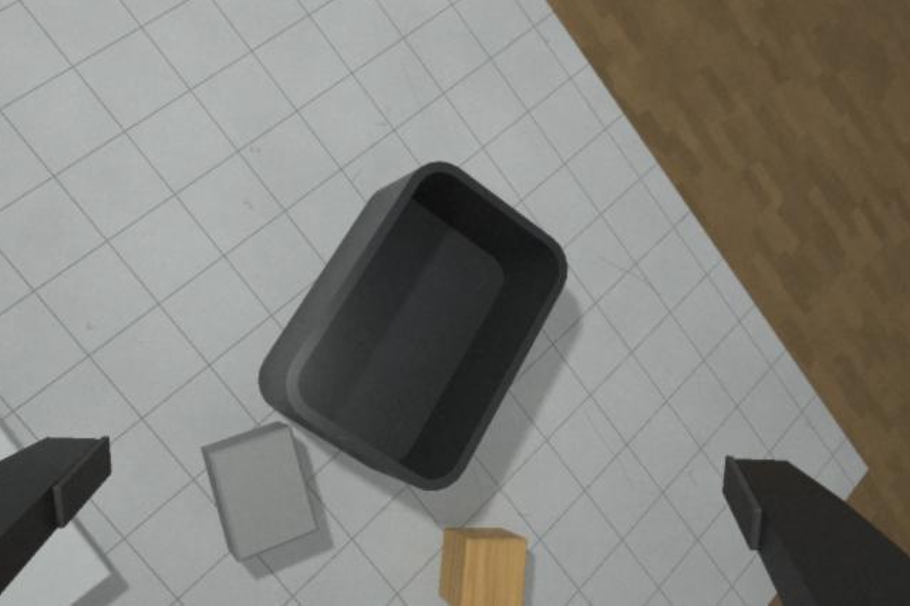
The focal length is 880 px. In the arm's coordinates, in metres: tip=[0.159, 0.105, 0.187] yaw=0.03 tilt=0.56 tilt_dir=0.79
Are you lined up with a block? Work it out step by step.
Block: at (259, 490)
Going straight down, the gripper lands at: (194, 387)
Error right in the picture: about 0.026 m
Error up in the picture: about -0.040 m
Picture right, in the arm's axes = (cos(yaw), sin(yaw)) = (cos(0.03), sin(0.03)) = (1.000, 0.030)
Picture up, in the arm's axes = (-sin(yaw), cos(yaw)) = (-0.030, 1.000)
Move = error right * picture right + error up * picture up = 0.026 * (1.000, 0.030) + (-0.040) * (-0.030, 1.000) = (0.027, -0.039) m
New position = tip + move = (0.159, 0.105) + (0.027, -0.039) = (0.186, 0.066) m
Length of the move = sqrt(0.027^2 + (-0.039)^2) = 0.047 m
Lined up (within 0.02 m)? 0.047 >= 0.02, so no
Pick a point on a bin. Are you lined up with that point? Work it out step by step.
Bin: at (417, 326)
Going straight down, the gripper lands at: (194, 387)
Error right in the picture: about 0.101 m
Error up in the picture: about 0.031 m
Picture right, in the arm's axes = (cos(yaw), sin(yaw)) = (cos(0.03), sin(0.03)) = (1.000, 0.030)
Picture up, in the arm's axes = (-sin(yaw), cos(yaw)) = (-0.030, 1.000)
Move = error right * picture right + error up * picture up = 0.101 * (1.000, 0.030) + 0.031 * (-0.030, 1.000) = (0.100, 0.034) m
New position = tip + move = (0.159, 0.105) + (0.100, 0.034) = (0.259, 0.139) m
Length of the move = sqrt(0.100^2 + 0.034^2) = 0.106 m
Lined up (within 0.02 m)? 0.106 >= 0.02, so no
